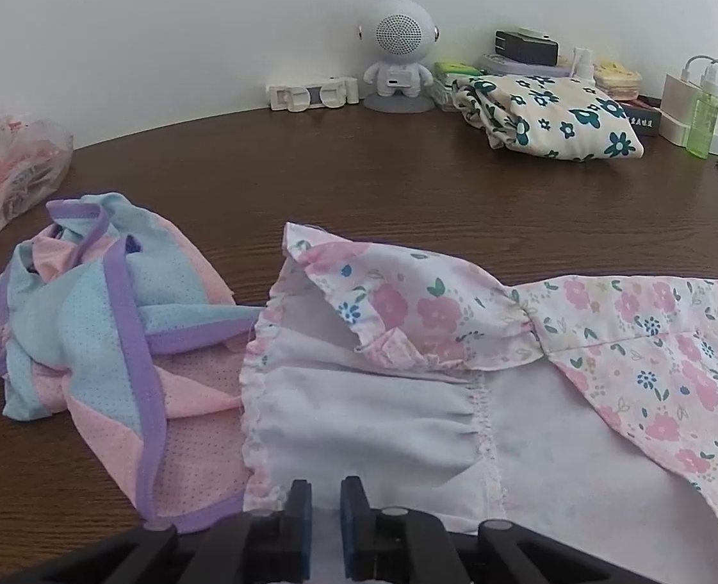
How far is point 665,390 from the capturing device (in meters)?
0.18

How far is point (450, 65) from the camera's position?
0.52 metres

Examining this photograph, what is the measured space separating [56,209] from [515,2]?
21.30 inches

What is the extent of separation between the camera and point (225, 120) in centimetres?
51.0

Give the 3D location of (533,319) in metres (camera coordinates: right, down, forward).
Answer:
(0.077, 0.010, 0.201)

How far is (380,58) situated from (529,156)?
7.88 inches

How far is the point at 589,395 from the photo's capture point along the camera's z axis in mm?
184

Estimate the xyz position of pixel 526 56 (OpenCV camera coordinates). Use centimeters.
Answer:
(19.4, -27.9, 48.1)

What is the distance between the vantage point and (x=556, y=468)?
0.528ft

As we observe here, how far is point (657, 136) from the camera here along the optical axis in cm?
50.5

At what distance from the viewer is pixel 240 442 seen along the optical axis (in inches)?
6.82

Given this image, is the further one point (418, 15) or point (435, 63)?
point (435, 63)

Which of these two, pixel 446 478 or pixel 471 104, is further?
pixel 471 104

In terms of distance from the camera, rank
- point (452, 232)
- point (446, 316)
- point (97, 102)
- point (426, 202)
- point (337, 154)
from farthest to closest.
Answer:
point (97, 102) → point (337, 154) → point (426, 202) → point (452, 232) → point (446, 316)

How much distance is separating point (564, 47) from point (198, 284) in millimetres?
561

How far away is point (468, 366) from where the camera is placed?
7.52 inches

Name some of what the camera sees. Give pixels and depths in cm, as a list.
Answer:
- white robot speaker (399, 58): 47.3 cm

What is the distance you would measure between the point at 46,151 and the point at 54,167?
0.073 feet
